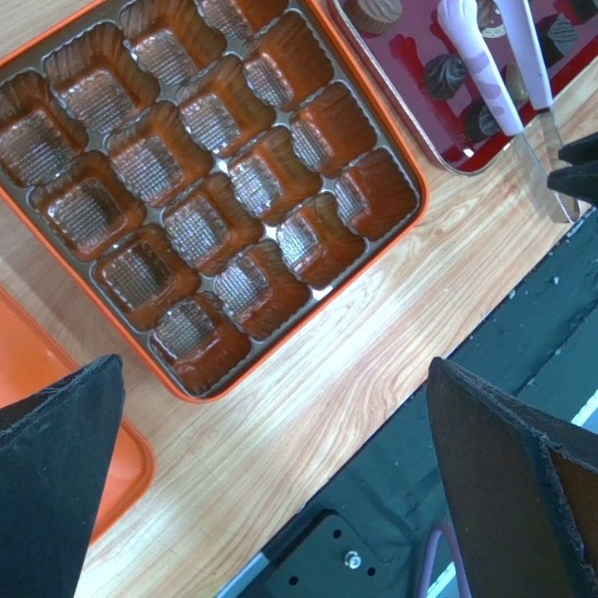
Which image direction, left or right, takes a centred tool toward the red tray @ column 393, row 52?
=> right
If the left and right halves of the photo were swapped, would the part of the orange compartmented box @ column 179, row 135 end up in the right half?
=> yes
